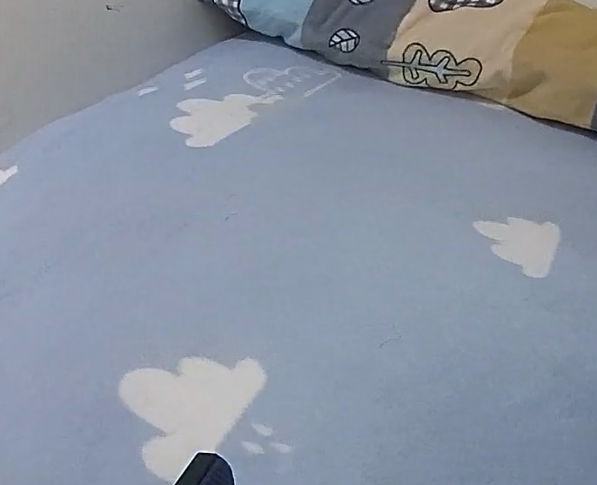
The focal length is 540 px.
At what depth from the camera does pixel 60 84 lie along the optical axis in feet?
2.15

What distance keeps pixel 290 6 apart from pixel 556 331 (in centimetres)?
57.1

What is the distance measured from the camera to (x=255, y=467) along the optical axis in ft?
0.93

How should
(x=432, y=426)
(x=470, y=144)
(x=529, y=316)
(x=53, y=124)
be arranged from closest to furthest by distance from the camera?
(x=432, y=426), (x=529, y=316), (x=470, y=144), (x=53, y=124)

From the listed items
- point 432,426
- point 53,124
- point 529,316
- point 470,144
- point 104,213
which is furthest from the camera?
point 53,124

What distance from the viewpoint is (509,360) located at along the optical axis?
1.085ft

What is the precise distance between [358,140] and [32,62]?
43.4cm

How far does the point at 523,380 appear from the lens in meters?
0.32

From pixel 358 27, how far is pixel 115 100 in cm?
33.1

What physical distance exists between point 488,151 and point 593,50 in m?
0.19

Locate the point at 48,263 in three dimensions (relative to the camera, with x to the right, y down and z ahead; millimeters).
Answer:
(-220, 11, 435)

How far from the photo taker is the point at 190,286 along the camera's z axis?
15.82 inches

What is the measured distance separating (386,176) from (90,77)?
0.46 meters

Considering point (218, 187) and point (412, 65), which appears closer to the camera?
point (218, 187)

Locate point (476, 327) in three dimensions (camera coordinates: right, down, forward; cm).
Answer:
(12.3, 5.8, 35.5)

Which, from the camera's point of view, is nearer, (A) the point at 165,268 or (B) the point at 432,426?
(B) the point at 432,426

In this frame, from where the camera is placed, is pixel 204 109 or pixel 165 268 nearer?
pixel 165 268

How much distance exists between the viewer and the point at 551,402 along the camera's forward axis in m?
0.30

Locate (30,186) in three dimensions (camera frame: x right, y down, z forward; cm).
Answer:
(-29.5, -6.7, 53.4)

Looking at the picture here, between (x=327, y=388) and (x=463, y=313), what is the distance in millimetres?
115

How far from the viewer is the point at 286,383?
0.33 meters

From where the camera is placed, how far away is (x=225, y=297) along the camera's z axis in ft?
1.28

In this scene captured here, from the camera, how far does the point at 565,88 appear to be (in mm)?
557
